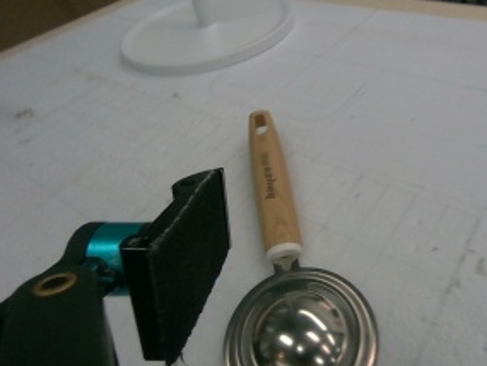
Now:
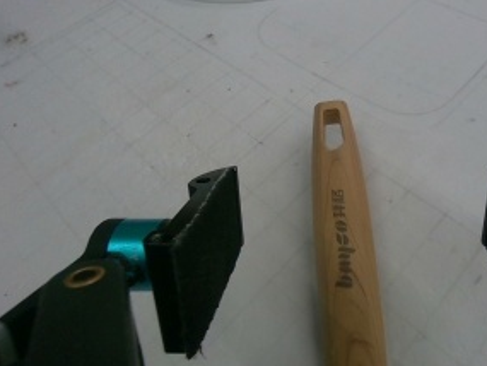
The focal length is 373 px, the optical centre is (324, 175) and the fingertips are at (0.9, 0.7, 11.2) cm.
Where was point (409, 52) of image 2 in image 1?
[312, 87]
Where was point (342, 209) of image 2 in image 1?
[268, 164]
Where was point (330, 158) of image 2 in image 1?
[259, 138]
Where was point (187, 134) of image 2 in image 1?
[164, 151]
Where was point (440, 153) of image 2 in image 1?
[334, 136]
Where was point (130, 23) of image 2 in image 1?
[115, 94]
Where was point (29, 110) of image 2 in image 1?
[41, 154]
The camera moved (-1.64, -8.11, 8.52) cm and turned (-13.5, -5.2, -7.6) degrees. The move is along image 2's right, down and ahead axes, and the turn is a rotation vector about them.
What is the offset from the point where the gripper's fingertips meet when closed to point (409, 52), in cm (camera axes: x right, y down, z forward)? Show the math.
Same point in image 1: (312, 87)
Lens distortion: small
With the camera's turn undone = (312, 87) rotated by (13.5, 5.2, 7.6) degrees = (365, -12)
Shift in y = -12 - 52 = -64 px
Pixels from centre = -12 - 175 = -187 px
Depth = (focal length · move down - pixels from centre · move ahead) / shift = (373 · (-8.11) - (-187) · 8.52) / (-64) = (-3025.03 - (-1593.24)) / (-64) = -1431.79 / (-64) = 22.4 cm
Right of the camera = (x - centre x) · depth / focal length = (409 - 324) · 22.4 / 373 = 5.1 cm
Down from the camera = (y - centre y) · depth / focal length = (52 - 175) · 22.4 / 373 = -7.4 cm
From the fingertips = (right, down, depth) - fingertips = (5.1, -7.4, 22.4) - (0.9, 0.7, 11.2) = (4.2, -8.1, 11.2) cm
If I closed now, would that point be between the fingertips? no
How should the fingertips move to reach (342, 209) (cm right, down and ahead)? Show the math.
Same point in image 1: (268, 164)
Lens distortion: small
With the camera's turn undone = (268, 164) rotated by (13.5, 5.2, 7.6) degrees = (309, 69)
Shift in y = 69 - 209 = -140 px
Pixels from centre = 69 - 175 = -106 px
Depth = (focal length · move down - pixels from centre · move ahead) / shift = (373 · (-8.11) - (-106) · 8.52) / (-140) = (-3025.03 - (-903.12)) / (-140) = -2121.91 / (-140) = 15.2 cm
Right of the camera = (x - centre x) · depth / focal length = (342 - 324) · 15.2 / 373 = 0.7 cm
Down from the camera = (y - centre y) · depth / focal length = (209 - 175) · 15.2 / 373 = 1.4 cm
From the fingertips = (right, down, depth) - fingertips = (0.7, 1.4, 15.2) - (0.9, 0.7, 11.2) = (-0.2, 0.7, 4.0) cm
If I closed now, would that point be between the fingertips? no
